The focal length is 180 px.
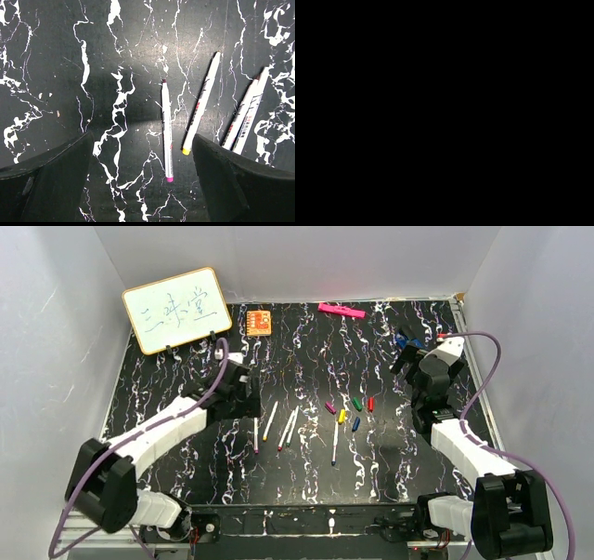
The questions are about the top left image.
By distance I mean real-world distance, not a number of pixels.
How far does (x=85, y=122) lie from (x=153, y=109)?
0.086 metres

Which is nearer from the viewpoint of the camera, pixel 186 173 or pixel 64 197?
pixel 64 197

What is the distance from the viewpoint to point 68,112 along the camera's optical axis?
8.55 inches

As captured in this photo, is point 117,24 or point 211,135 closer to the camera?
point 117,24

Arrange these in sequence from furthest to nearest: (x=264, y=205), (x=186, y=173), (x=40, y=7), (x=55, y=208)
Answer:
(x=186, y=173) > (x=40, y=7) > (x=55, y=208) > (x=264, y=205)

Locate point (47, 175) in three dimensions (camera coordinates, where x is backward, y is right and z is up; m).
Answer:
(-0.079, -0.043, -0.028)

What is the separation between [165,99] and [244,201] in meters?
0.154

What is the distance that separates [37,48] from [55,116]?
0.257 feet

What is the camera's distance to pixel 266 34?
20.9 centimetres

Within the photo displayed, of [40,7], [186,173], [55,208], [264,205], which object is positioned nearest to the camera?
[264,205]

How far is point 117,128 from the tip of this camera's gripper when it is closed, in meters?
0.082

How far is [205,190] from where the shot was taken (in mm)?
114

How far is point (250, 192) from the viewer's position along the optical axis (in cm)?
6.6

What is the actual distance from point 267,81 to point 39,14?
0.276 m

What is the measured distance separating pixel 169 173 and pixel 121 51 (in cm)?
16.1

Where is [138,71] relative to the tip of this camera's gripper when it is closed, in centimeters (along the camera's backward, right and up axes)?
(-6.2, -0.5, 6.6)

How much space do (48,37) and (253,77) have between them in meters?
0.244

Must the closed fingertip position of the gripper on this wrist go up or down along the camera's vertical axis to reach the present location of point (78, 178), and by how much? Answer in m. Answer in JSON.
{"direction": "down", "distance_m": 0.024}

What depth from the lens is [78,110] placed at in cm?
21.8

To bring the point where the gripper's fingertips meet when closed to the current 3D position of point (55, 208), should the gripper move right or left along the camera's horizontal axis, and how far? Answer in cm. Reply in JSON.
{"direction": "left", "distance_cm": 4.1}

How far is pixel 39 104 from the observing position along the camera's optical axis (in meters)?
0.213

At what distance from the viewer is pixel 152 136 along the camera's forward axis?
0.231 m

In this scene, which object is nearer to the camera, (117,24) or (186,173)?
(117,24)

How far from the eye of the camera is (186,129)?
23.1 cm

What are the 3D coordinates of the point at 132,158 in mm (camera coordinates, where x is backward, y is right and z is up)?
(-236, -16, -61)

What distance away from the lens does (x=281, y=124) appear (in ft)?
0.779

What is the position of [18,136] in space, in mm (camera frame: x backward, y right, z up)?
(-220, -155, -30)
